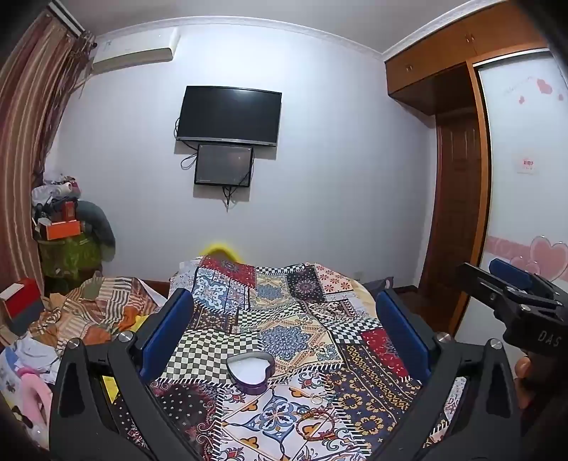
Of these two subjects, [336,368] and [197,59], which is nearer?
[336,368]

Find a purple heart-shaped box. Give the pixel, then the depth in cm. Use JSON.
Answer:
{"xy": [251, 372], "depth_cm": 35.6}

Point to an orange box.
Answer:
(62, 231)

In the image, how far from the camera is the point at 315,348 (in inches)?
16.99

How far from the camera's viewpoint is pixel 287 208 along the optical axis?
1.646 metres

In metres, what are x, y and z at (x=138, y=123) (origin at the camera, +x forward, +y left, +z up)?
(1.255, 1.125, 0.804)

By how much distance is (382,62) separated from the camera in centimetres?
160.2

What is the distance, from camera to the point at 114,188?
1.288 m

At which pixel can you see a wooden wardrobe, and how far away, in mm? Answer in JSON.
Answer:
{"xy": [458, 177], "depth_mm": 1562}

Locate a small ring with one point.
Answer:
(317,399)

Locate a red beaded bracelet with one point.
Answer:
(317, 424)

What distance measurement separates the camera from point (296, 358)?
1.366 feet

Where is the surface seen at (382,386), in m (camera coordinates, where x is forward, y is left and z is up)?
(0.296, -0.182, -0.293)

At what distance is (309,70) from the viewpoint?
1480 millimetres

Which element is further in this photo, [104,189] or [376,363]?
[104,189]

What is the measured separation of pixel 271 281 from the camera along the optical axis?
96.1cm

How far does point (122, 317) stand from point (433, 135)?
2972 millimetres

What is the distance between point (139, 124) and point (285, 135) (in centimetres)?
115.3

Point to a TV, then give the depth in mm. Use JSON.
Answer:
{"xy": [229, 115], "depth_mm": 1361}

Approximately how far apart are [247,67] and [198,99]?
48.6cm

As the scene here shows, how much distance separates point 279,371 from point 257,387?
78mm

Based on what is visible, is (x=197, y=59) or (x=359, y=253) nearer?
(x=197, y=59)

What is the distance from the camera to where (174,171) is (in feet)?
4.596
